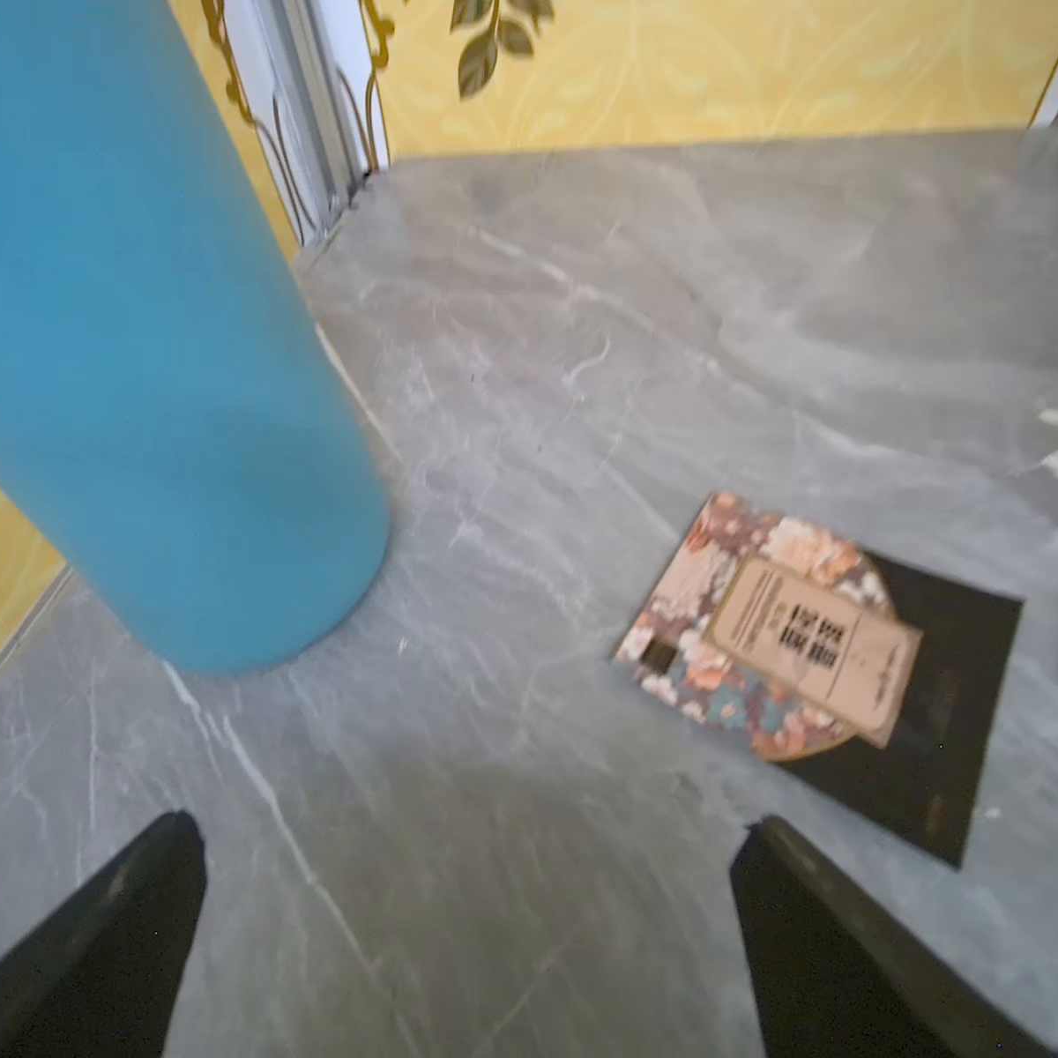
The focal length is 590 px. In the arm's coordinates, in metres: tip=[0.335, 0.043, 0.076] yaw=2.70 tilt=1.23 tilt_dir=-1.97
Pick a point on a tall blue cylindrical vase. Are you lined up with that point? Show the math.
Tall blue cylindrical vase: pixel (18, 301)
Going straight down, the gripper lands at: (497, 935)
Offset right in the picture ~ -0.071 m
Offset up in the picture ~ 0.070 m
Picture right, in the arm's axes = (cos(yaw), sin(yaw)) = (cos(2.70), sin(2.70)) = (-0.904, 0.427)
Picture up, in the arm's axes = (-sin(yaw), cos(yaw)) = (-0.427, -0.904)
Move = offset right * picture right + offset up * picture up = -0.071 * (-0.904, 0.427) + 0.070 * (-0.427, -0.904) = (0.034, -0.094) m
New position = tip + move = (0.335, 0.043) + (0.034, -0.094) = (0.369, -0.051) m
Length of the move = sqrt(0.034**2 + (-0.094)**2) = 0.100 m
Lined up (within 0.02 m)? 0.100 >= 0.02, so no
